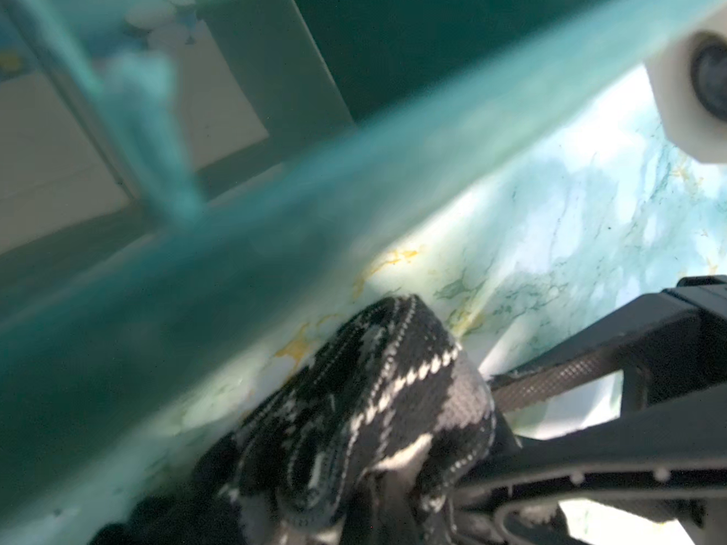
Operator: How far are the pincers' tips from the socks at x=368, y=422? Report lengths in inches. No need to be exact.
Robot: The gap is 1 inch.
